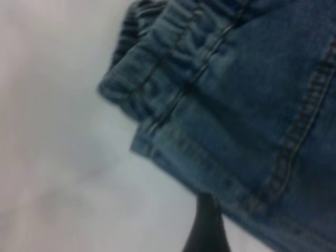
[request] Compute the norm of the vector from the pants at (247, 105) to the spot at pixel (130, 180).
(A) 6 centimetres (B) 20 centimetres (C) 4 centimetres (D) 11 centimetres
[reply] D
[request] Need depth of the pants at (247, 105) from the camera.
(A) 33 centimetres (B) 23 centimetres
[reply] B
[request] I'd like the distance from the camera to the spot at pixel (29, 131).
(A) 13 centimetres (B) 6 centimetres (C) 60 centimetres (D) 28 centimetres
[reply] D
[request] Depth to the spot at pixel (136, 179), please.
(A) 26 centimetres (B) 57 centimetres
[reply] A
